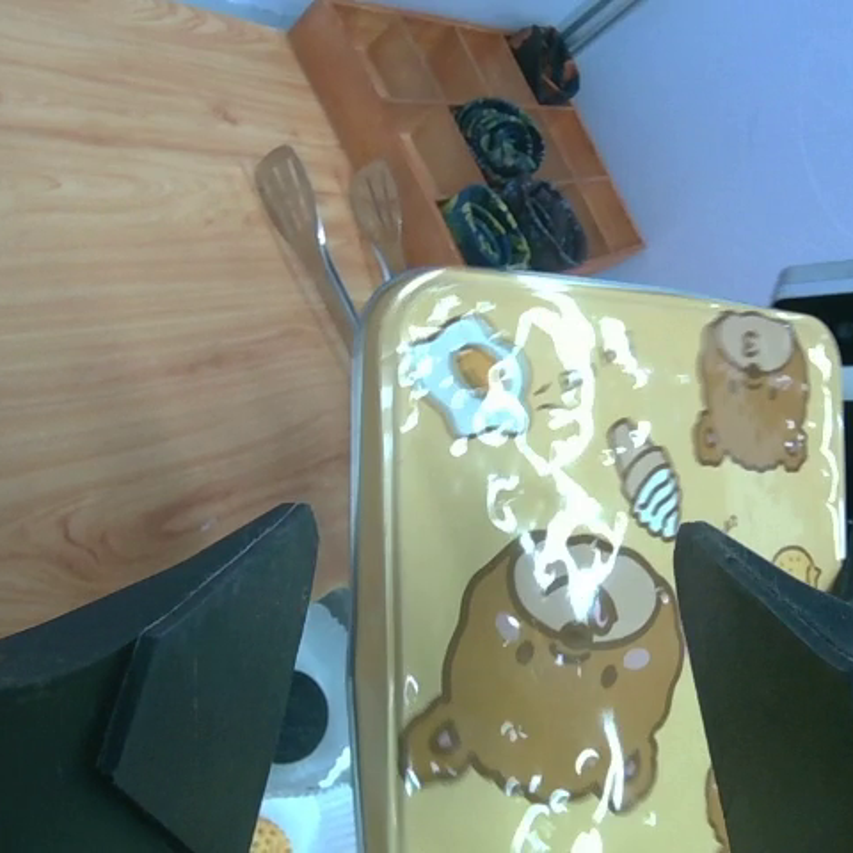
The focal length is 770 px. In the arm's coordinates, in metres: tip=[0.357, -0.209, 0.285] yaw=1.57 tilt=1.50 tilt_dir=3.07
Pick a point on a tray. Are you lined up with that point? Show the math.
Tray: at (573, 427)
Going straight down, the gripper lands at: (406, 568)
Gap right in the picture ≈ 0.032 m
Gap up in the picture ≈ 0.043 m
Picture right, in the arm's axes = (cos(yaw), sin(yaw)) = (cos(1.57), sin(1.57)) = (0.001, 1.000)
Picture up, in the arm's axes = (-sin(yaw), cos(yaw)) = (-1.000, 0.001)
Move = gap right * picture right + gap up * picture up = 0.032 * (0.001, 1.000) + 0.043 * (-1.000, 0.001) = (-0.043, 0.032) m
Target = tip + move = (0.357, -0.209) + (-0.043, 0.032) = (0.314, -0.177) m
Length of the move = sqrt((-0.043)^2 + 0.032^2) = 0.054 m
Lined up (within 0.02 m)? 0.054 >= 0.02, so no
